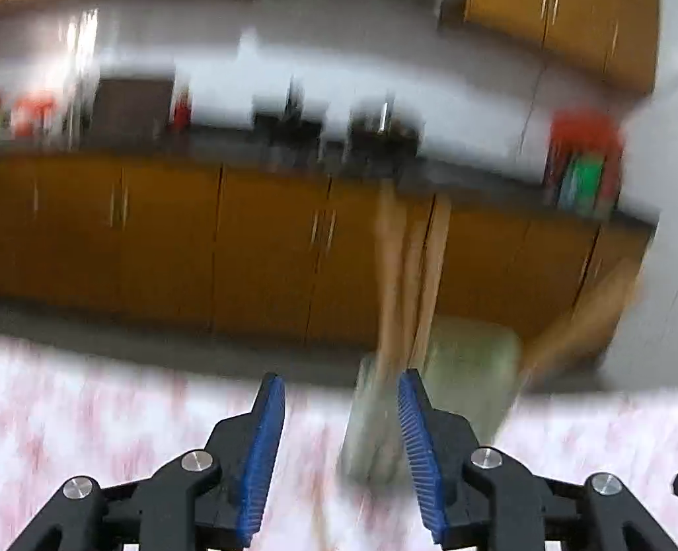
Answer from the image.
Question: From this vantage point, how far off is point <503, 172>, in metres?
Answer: Approximately 1.935 metres

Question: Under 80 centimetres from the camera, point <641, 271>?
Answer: No

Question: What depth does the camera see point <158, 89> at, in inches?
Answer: Approximately 63.6 inches

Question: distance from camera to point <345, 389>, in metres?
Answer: Approximately 1.444 metres

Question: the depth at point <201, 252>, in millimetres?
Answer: Approximately 1397 millimetres

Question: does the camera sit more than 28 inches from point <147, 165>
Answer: Yes

